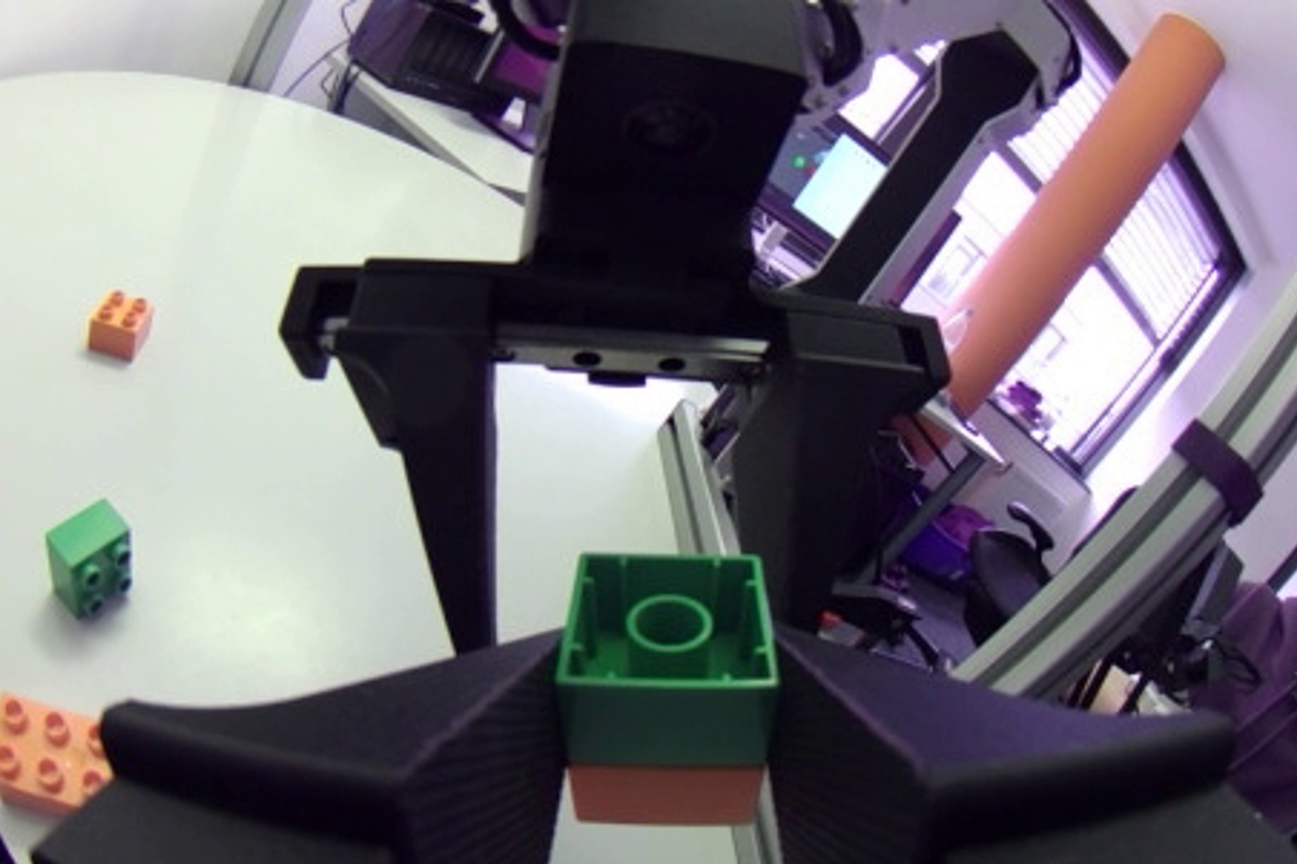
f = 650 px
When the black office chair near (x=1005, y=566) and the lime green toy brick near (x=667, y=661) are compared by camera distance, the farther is the black office chair.
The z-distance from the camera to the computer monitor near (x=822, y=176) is 1736 millimetres.
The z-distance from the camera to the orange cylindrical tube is 1827 millimetres.
